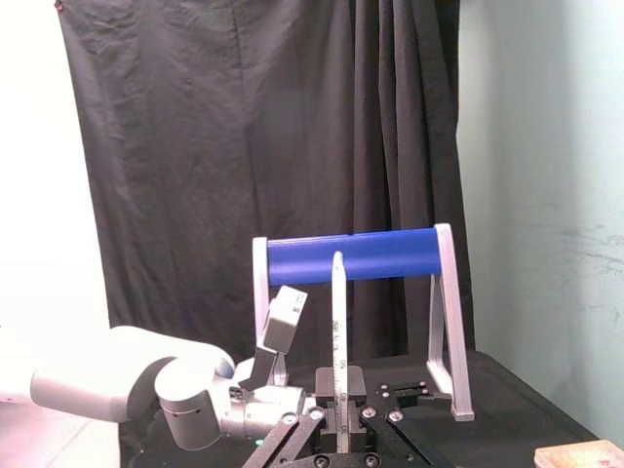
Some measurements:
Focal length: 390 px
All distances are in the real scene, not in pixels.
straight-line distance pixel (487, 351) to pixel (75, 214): 160.6 centimetres
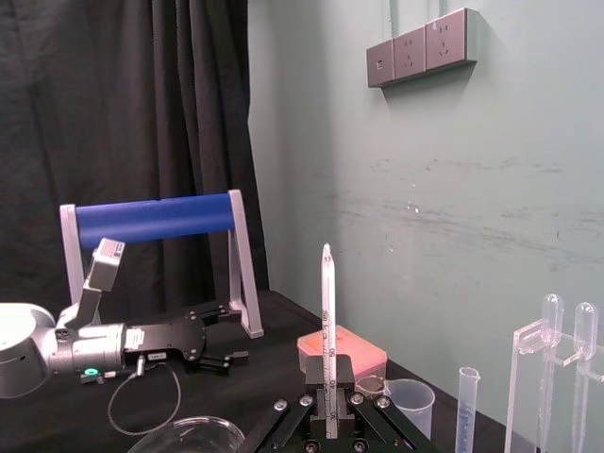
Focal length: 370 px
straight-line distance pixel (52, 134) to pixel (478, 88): 121.3 centimetres
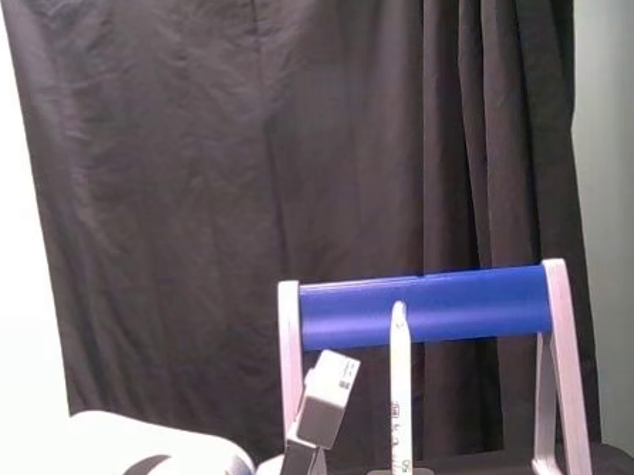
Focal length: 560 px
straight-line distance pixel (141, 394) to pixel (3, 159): 72.7 centimetres
